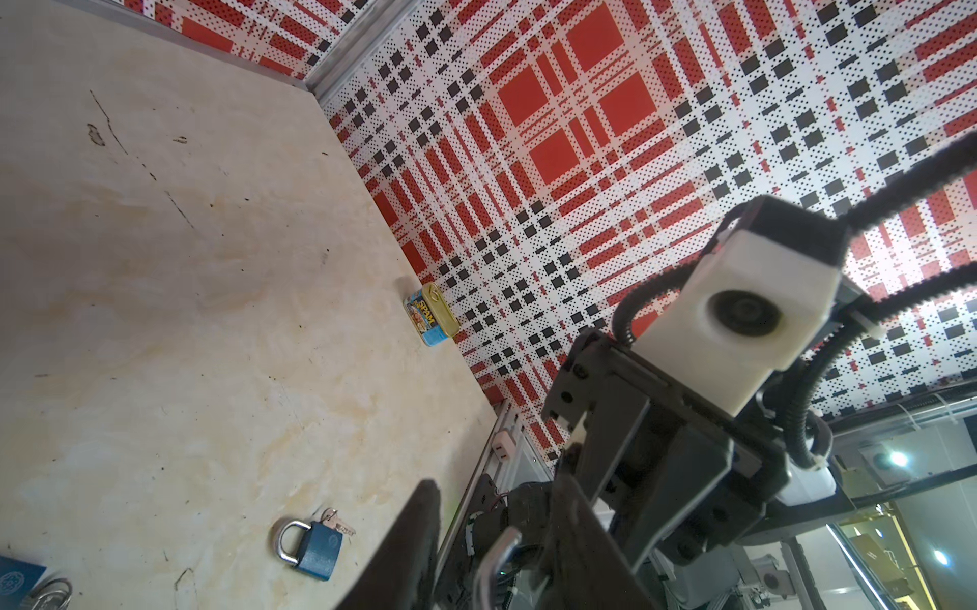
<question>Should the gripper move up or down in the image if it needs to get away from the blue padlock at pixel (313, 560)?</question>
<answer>up</answer>
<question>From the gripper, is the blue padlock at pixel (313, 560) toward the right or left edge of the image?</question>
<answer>left</answer>
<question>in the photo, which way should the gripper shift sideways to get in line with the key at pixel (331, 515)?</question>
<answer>left</answer>
